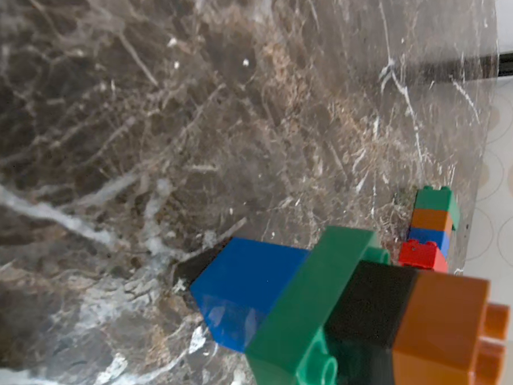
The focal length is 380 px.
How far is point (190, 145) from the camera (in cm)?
14.1
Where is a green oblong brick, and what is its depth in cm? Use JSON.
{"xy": [288, 354], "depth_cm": 11.1}
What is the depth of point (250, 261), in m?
0.151
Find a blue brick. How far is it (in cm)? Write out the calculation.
Location: (239, 285)
Endpoints: (209, 330), (267, 243)
Size in the image = √((267 − 209)² + (330 − 243)²) = 105 px
Physical size ≈ 4.1 cm
Depth = focal length × physical size / size in the image = 380 × 4.1 / 105 = 14.8 cm
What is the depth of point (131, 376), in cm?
13.4
